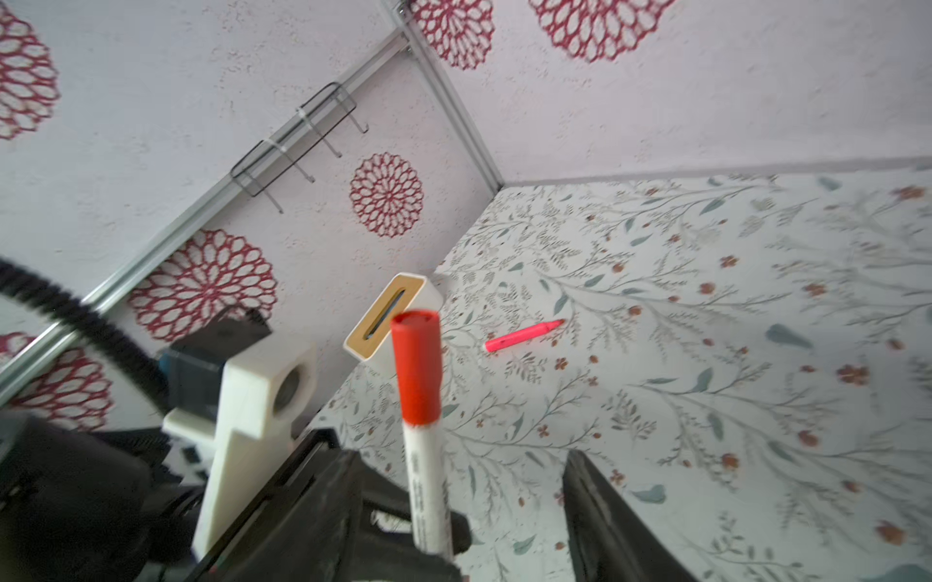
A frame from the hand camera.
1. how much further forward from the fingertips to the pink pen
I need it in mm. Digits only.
309
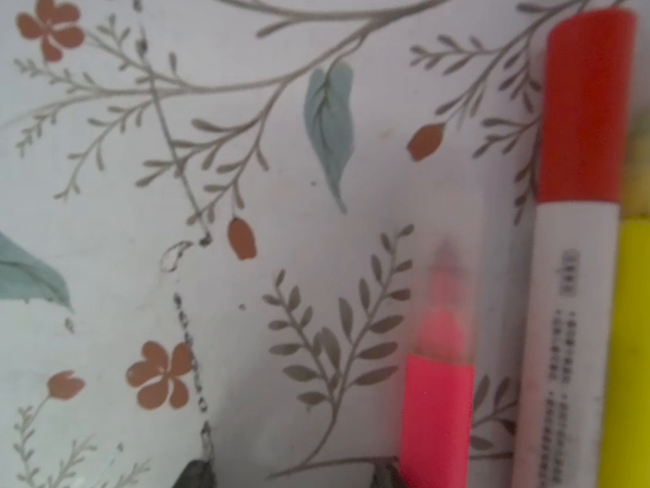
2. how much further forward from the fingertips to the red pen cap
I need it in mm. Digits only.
28
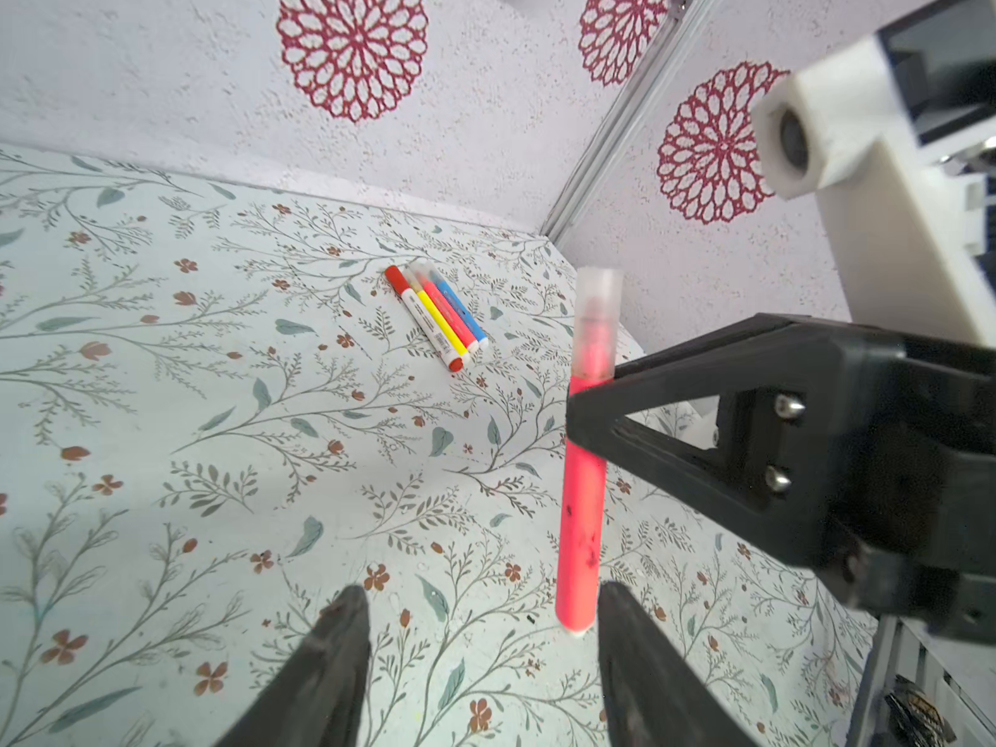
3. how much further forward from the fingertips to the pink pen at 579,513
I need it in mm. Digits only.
56
